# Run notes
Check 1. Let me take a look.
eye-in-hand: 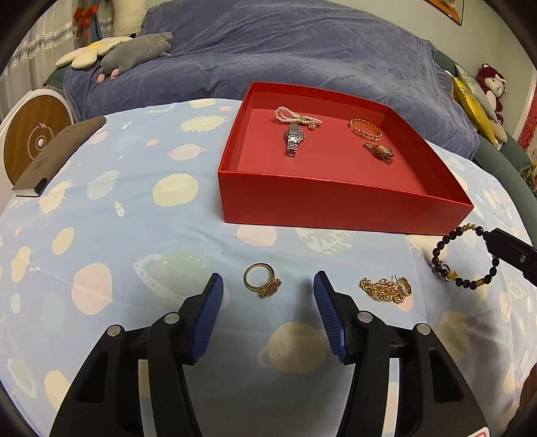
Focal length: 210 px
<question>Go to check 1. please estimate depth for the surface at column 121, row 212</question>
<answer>15.5 centimeters</answer>
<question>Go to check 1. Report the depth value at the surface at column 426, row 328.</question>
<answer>5.9 centimeters</answer>
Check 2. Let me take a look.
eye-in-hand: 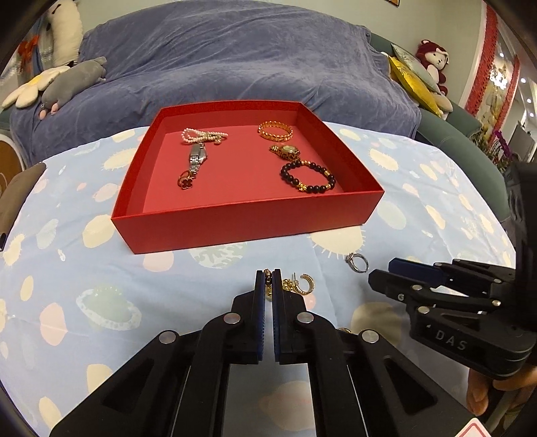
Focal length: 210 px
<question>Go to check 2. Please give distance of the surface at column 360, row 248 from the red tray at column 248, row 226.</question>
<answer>11.5 centimeters</answer>
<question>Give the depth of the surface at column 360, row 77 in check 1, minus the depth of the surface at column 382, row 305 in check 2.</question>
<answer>49.0 centimeters</answer>
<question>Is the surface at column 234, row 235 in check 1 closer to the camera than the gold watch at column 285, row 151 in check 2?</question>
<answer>yep</answer>
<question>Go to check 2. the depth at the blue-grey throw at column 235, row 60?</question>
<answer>78.0 centimeters</answer>
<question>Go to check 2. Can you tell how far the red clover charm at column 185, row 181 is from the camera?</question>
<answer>21.2 centimeters</answer>
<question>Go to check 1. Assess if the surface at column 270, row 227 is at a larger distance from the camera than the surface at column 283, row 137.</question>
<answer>nope</answer>
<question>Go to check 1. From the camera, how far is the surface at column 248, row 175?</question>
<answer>12.2 centimeters</answer>
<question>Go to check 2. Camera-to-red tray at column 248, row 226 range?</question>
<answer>16.8 centimeters</answer>
